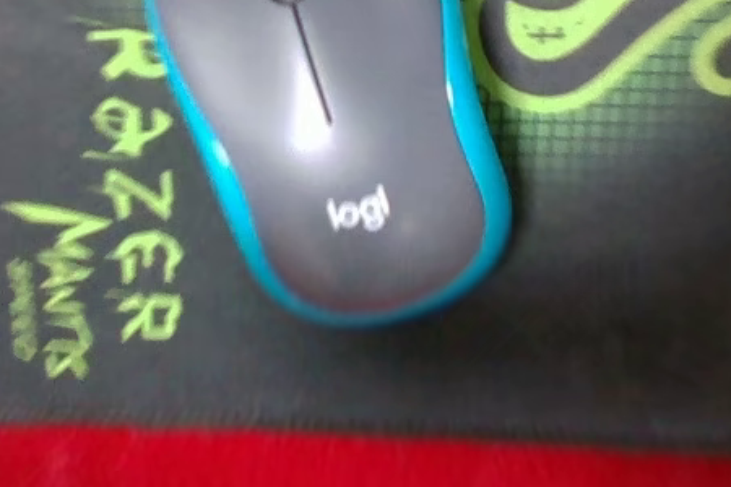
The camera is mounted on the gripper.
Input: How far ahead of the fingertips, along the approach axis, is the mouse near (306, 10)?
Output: 6.5 cm more.
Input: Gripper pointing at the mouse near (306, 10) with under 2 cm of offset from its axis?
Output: nope
